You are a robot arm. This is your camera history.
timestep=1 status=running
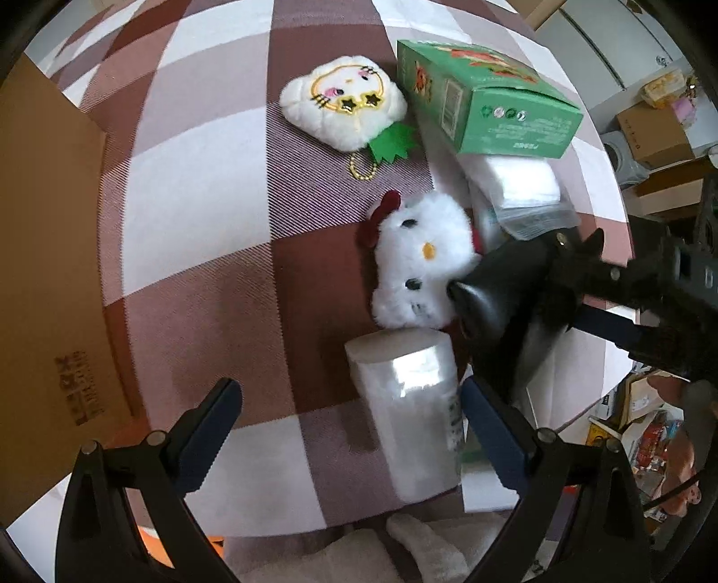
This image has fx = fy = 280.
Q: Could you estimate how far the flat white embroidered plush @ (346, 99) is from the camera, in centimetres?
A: About 11.8 cm
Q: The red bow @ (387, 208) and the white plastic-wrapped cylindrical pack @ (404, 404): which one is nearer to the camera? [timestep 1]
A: The white plastic-wrapped cylindrical pack
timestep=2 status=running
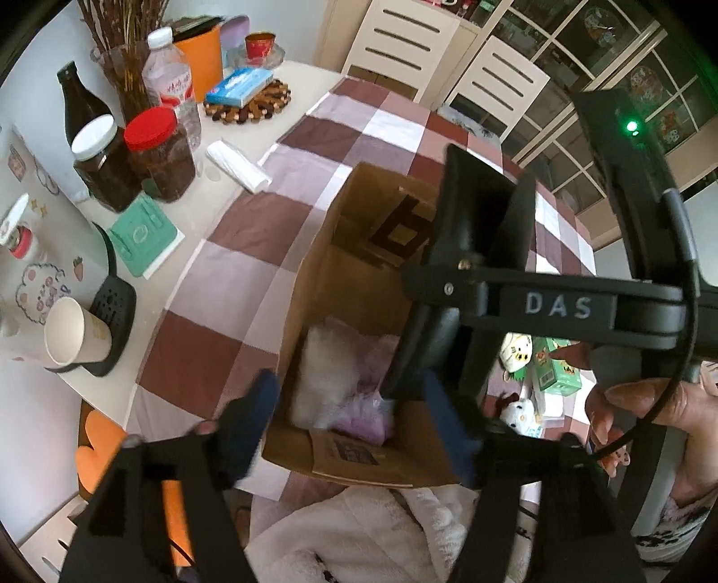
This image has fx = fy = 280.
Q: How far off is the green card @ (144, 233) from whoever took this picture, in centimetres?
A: About 24.6 cm
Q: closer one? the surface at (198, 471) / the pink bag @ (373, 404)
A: The surface at (198, 471)
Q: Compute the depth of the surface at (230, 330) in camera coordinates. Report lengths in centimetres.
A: About 25.9 cm
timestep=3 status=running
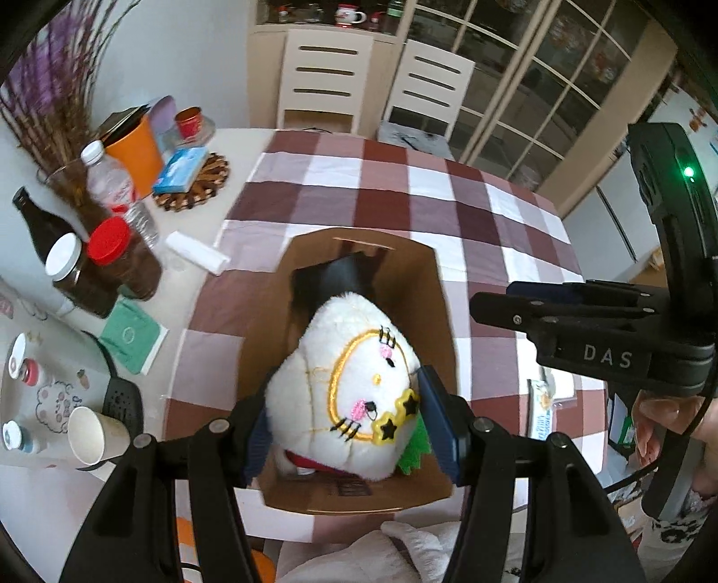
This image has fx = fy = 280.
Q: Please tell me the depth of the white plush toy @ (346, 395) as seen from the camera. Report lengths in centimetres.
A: About 9.6 cm
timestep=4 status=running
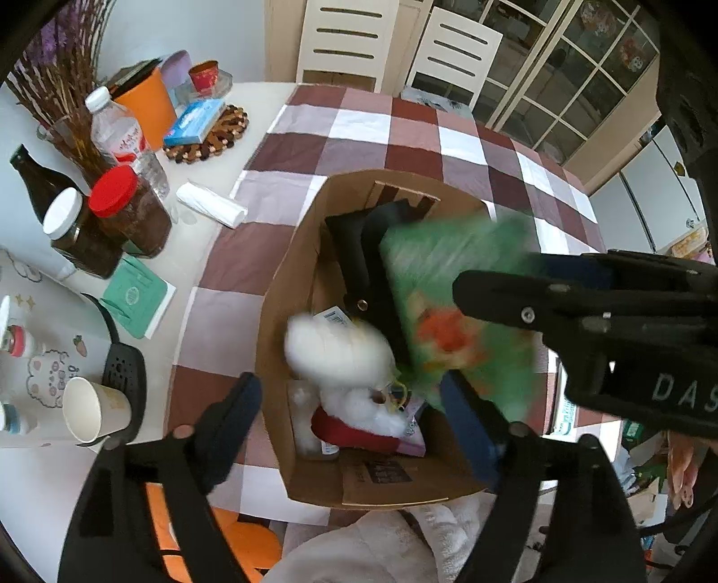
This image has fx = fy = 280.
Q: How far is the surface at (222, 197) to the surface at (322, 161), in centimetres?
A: About 14.7 cm
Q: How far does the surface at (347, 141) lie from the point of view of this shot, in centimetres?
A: About 37.1 cm
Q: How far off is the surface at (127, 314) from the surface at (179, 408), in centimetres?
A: About 12.4 cm
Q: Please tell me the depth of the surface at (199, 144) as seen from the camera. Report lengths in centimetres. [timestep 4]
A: About 30.6 cm
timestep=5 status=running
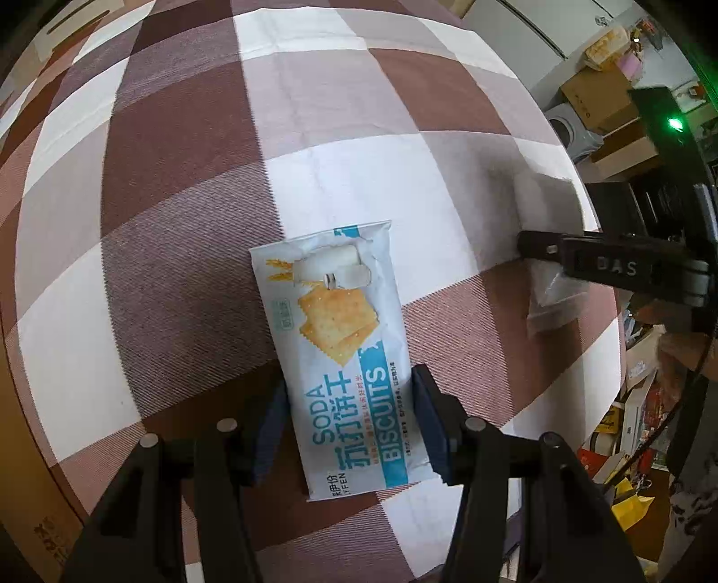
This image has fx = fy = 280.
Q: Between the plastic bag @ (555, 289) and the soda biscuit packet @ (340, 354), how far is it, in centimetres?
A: About 13.2 cm
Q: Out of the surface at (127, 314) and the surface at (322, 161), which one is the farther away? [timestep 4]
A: The surface at (322, 161)
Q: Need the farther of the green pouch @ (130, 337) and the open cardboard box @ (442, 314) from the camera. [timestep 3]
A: The green pouch
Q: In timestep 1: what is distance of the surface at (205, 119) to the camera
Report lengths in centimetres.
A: About 11.7 cm
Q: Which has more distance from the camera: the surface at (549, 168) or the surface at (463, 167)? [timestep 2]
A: The surface at (549, 168)
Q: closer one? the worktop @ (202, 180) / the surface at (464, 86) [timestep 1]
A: The surface at (464, 86)
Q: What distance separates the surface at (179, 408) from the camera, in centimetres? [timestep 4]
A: About 22.9 cm
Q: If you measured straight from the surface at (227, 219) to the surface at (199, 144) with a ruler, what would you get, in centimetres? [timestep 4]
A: About 15.1 cm
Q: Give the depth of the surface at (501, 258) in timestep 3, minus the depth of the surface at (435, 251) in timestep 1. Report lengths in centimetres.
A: 32.5 cm
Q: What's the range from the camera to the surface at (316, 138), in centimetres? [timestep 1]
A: About 12.9 cm
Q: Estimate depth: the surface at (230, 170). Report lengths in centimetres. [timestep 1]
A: About 12.1 cm
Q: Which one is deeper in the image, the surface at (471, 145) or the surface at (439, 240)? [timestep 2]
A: The surface at (471, 145)
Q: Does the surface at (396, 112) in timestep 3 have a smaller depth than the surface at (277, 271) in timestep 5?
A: No
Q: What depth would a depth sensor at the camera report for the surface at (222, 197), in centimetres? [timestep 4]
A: About 29.9 cm
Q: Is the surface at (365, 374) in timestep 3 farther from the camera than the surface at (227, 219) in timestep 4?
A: No
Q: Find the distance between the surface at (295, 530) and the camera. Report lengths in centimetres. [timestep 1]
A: About 12.8 cm
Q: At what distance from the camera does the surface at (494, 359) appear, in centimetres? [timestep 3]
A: About 35.4 cm
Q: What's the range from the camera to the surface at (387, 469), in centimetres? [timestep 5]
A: About 10.7 cm
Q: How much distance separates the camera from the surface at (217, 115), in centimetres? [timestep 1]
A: About 11.8 cm
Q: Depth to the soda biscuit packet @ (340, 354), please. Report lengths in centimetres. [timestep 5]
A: About 11.0 cm
